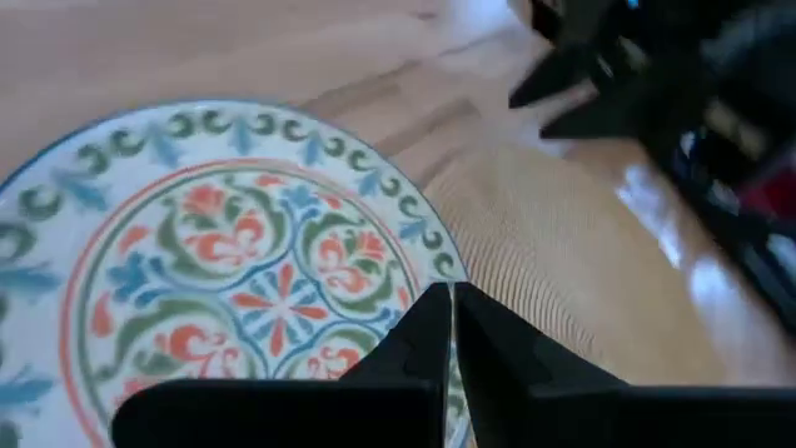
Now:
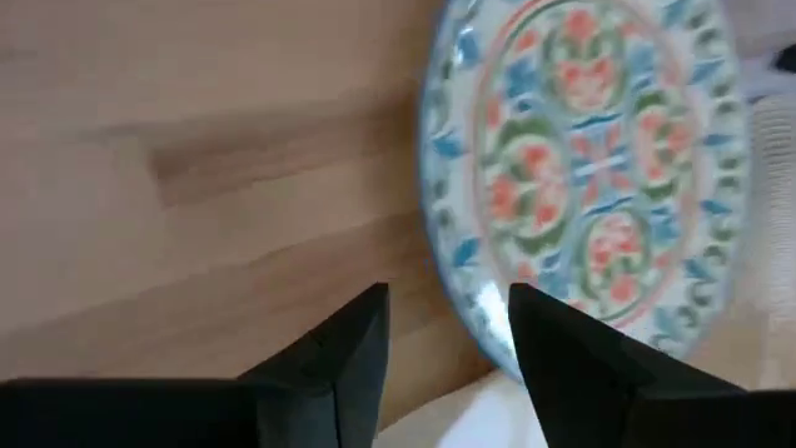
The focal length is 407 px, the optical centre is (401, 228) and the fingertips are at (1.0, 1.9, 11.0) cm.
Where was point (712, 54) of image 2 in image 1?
[366, 168]
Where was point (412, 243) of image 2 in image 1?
out of view
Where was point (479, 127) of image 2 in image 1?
[73, 349]
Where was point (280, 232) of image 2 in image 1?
out of view
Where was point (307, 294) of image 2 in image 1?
out of view
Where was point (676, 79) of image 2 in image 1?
[344, 197]
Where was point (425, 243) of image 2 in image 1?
out of view
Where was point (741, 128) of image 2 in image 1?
[427, 210]
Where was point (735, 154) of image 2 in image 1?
[435, 233]
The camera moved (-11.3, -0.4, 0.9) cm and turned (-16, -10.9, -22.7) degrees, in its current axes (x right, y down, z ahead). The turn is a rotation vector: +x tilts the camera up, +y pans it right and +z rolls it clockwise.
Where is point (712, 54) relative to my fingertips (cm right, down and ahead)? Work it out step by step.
Same point in image 1: (366, 168)
Lens distortion: small
Without the rotation = (366, 168) rotated by (16, 10.9, 22.7) degrees = (495, 51)
Parallax in x = 495 - 712 = -217 px
Pixels from centre = 495 - 401 = 94 px
Depth = (focal length · move right - pixels from centre · move ahead) / parallax = (407 · (-11.3) - 94 · 0.9) / (-217) = (-4599.1 - 84.6) / (-217) = -4683.7 / (-217) = 21.6 cm
Right of the camera ≈ 16.8 cm
Down from the camera ≈ -9.4 cm
Offset = (right, down, depth) - fingertips = (16.8, -9.4, 21.6) - (1.0, 1.9, 11.0) = (15.8, -11.3, 10.6) cm
Between the fingers? no
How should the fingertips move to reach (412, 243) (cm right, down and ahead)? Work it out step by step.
Same point in image 1: out of view, so can't triangulate
Depth ≈ 14.7 cm
Right of the camera = (x - centre x) · depth / focal length = (412 - 401) · 14.7 / 407 = 0.4 cm
Down from the camera = (y - centre y) · depth / focal length = (243 - 228) · 14.7 / 407 = 0.5 cm
Offset = (right, down, depth) - fingertips = (0.4, 0.5, 14.7) - (1.0, 1.9, 11.0) = (-0.6, -1.4, 3.7) cm
Between the fingers? no
